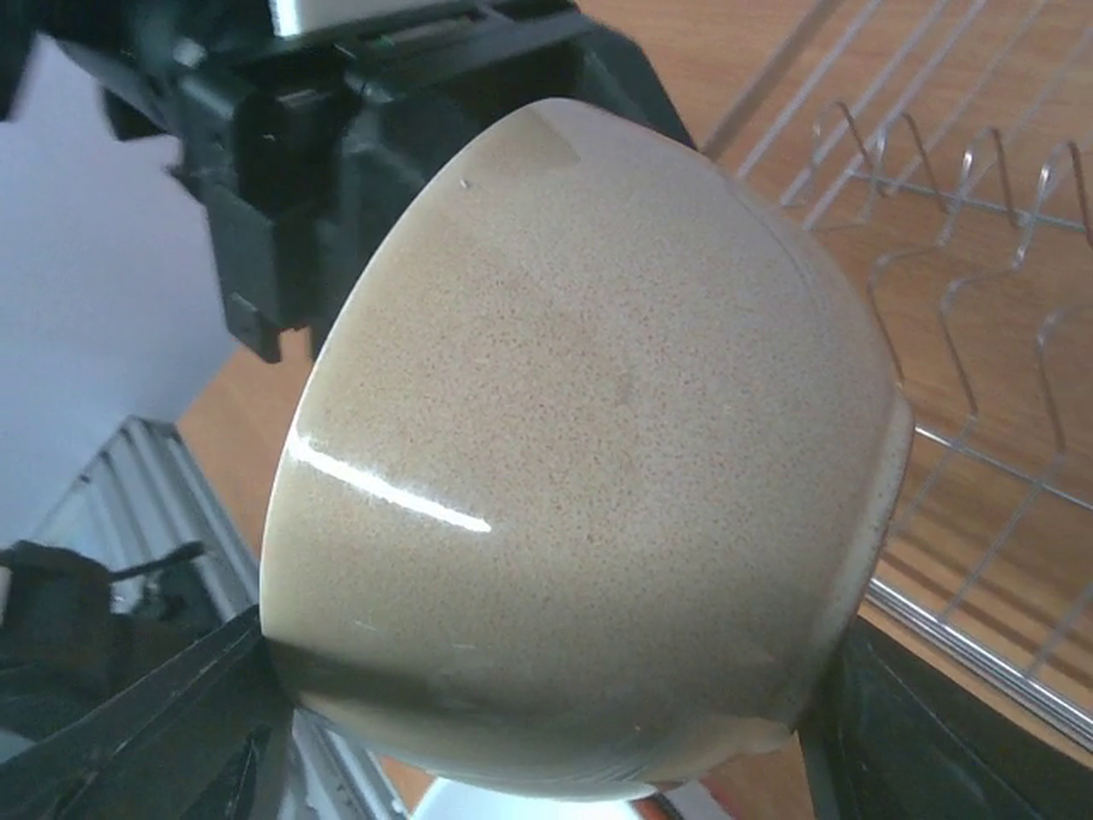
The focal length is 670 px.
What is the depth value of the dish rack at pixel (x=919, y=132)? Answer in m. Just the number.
0.367
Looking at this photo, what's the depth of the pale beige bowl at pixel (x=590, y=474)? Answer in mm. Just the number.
70
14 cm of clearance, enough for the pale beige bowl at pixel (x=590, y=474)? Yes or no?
Yes
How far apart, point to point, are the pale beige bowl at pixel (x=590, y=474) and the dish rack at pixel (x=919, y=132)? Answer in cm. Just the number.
39.3
